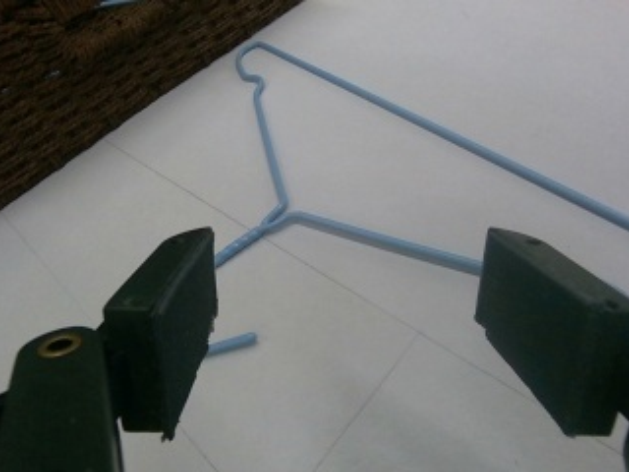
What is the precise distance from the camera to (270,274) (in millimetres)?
217

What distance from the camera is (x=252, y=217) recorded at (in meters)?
0.246

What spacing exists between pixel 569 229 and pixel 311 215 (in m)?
0.124

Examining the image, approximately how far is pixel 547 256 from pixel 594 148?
175 mm

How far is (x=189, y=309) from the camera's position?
82 mm

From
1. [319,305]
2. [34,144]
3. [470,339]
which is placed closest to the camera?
[470,339]

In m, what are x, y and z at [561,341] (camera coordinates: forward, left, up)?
(0.073, -0.042, -0.018)

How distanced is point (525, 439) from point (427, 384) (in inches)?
1.44

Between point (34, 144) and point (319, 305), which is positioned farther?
point (34, 144)

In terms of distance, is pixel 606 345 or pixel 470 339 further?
pixel 470 339

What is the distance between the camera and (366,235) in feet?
0.716

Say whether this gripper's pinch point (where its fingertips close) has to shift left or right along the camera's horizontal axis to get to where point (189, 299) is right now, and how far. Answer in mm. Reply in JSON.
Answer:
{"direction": "left", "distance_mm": 31}

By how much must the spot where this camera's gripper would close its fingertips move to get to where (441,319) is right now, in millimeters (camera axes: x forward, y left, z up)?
(68, -46, -29)

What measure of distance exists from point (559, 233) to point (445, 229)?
0.163 feet

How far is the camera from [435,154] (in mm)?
244

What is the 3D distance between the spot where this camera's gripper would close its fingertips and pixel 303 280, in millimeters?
99

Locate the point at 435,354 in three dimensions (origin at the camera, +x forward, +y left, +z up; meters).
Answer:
(0.172, -0.048, -0.048)

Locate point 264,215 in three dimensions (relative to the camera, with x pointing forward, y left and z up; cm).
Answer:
(24.5, 2.9, 1.2)

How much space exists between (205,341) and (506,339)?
64 millimetres

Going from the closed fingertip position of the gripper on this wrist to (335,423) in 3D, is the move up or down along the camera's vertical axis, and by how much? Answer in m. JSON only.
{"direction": "down", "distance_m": 0.066}

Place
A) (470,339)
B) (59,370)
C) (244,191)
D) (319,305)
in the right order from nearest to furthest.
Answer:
(59,370)
(470,339)
(319,305)
(244,191)

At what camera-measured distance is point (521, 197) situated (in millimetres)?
211

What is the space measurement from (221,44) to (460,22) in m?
0.202

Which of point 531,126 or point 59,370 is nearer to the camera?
point 59,370

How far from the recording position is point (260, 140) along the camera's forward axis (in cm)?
29.1

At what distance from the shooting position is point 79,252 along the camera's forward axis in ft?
0.857

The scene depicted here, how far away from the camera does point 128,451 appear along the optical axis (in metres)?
0.175
